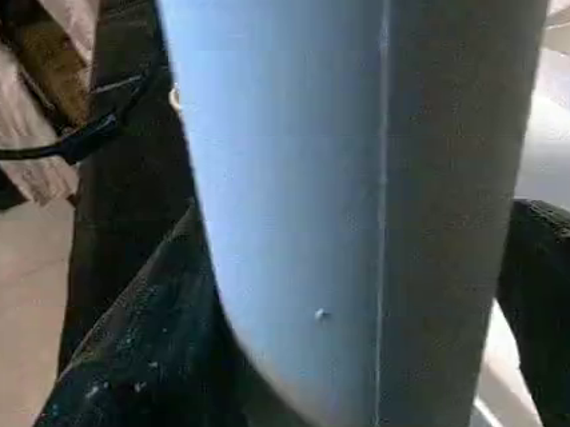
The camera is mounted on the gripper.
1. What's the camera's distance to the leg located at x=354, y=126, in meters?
about 0.049 meters
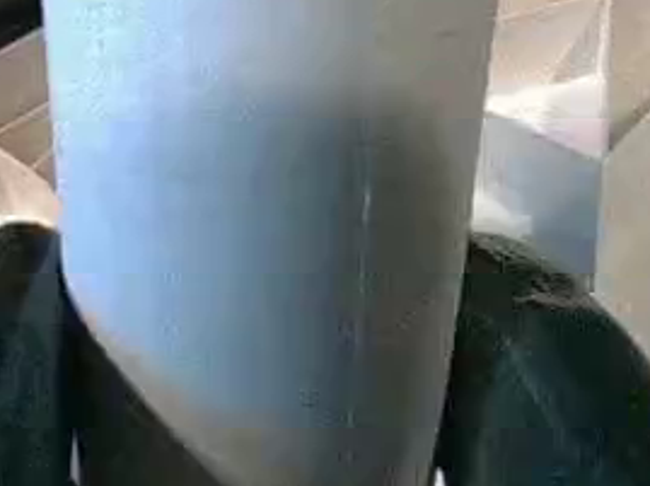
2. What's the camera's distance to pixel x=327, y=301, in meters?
about 0.079 meters
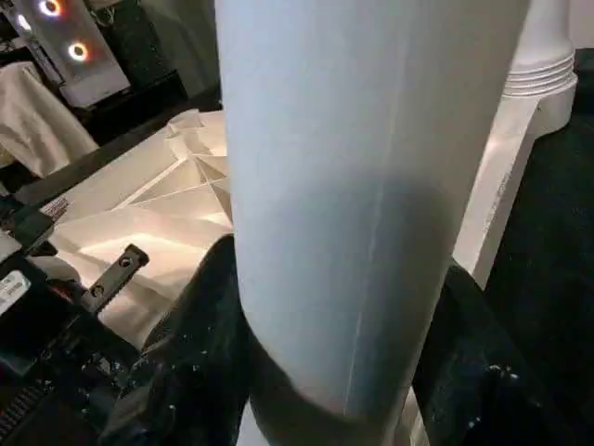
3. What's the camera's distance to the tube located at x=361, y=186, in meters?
about 0.048 meters
